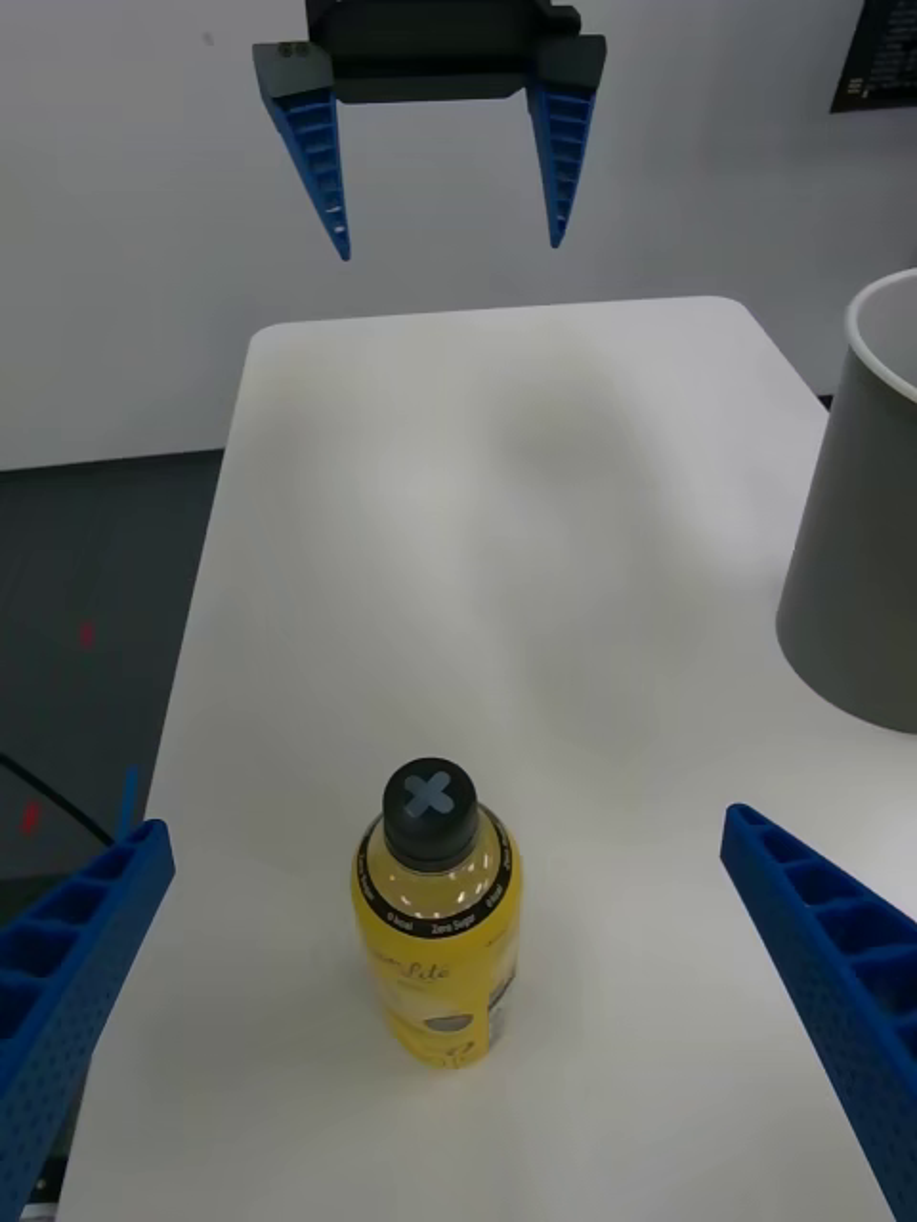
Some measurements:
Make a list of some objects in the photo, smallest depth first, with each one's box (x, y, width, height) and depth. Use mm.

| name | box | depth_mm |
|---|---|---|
| yellow bottle | [352, 758, 170, 309] | 246 |
| gray cup | [778, 269, 139, 464] | 455 |

